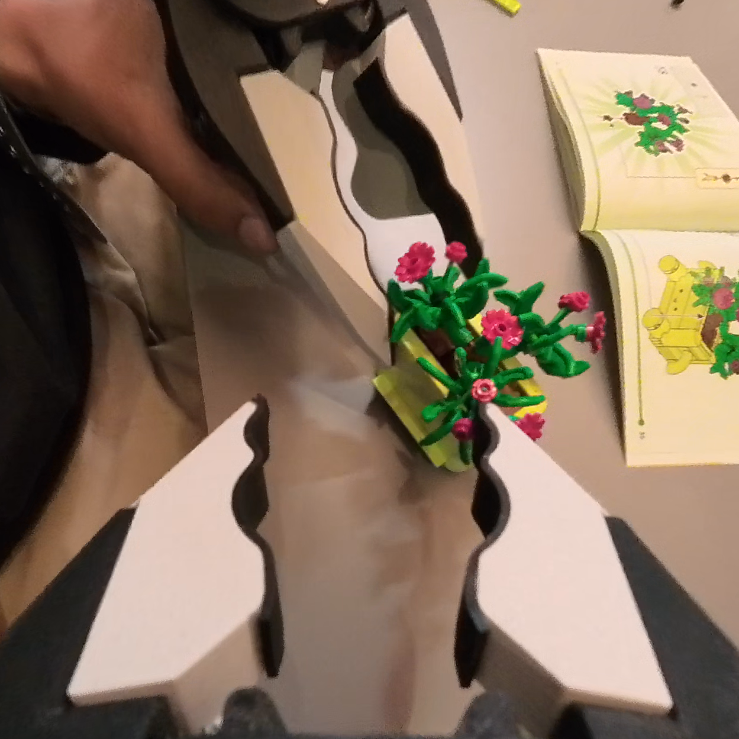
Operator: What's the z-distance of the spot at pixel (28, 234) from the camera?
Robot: 23.8 centimeters
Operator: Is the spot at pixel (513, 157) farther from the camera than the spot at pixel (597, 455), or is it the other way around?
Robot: the spot at pixel (513, 157)
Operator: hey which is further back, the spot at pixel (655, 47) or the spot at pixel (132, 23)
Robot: the spot at pixel (655, 47)
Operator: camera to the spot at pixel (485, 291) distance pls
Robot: 17.5 centimeters
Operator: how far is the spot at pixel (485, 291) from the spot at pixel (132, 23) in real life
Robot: 14.5 centimeters
